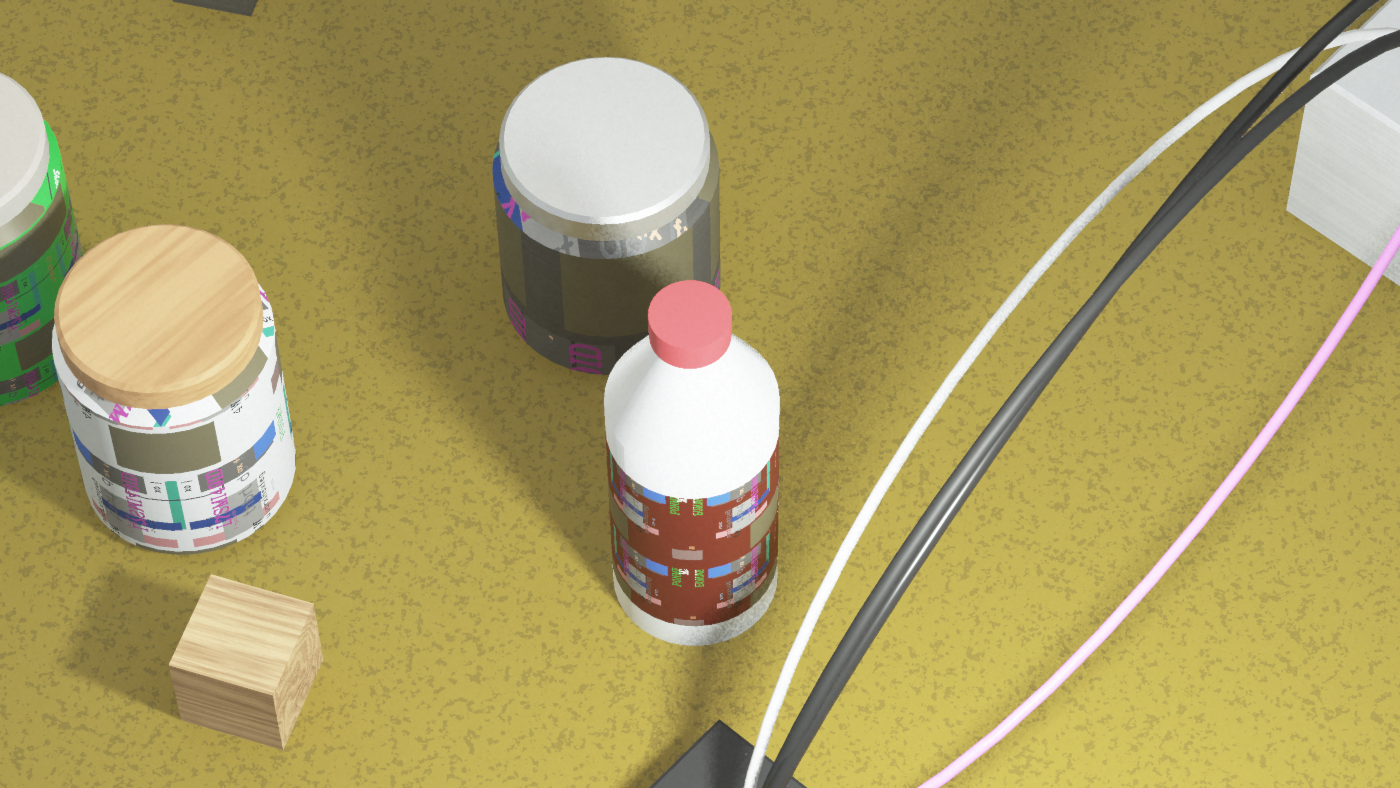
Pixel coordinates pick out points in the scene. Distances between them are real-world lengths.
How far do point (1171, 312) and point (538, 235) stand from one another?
0.272 metres

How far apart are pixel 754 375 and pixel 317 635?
21.1cm

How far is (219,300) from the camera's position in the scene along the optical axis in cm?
156.3

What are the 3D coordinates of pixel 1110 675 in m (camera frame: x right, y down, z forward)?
(0.159, 0.109, 1.603)

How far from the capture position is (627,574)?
1592 millimetres

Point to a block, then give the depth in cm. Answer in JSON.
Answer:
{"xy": [246, 661], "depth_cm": 156.1}

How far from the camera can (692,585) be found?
157.4 centimetres

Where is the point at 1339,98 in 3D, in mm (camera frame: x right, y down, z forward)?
(255, -118, 1646)

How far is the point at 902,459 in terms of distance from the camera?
4.926ft

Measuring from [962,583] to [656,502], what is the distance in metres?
0.157

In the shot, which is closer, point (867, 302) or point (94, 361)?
point (94, 361)

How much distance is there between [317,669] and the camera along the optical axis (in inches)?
63.21

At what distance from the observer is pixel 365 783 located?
5.182 feet

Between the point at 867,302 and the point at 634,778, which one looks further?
the point at 867,302

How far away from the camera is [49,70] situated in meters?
1.776

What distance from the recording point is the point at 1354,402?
1.673 m
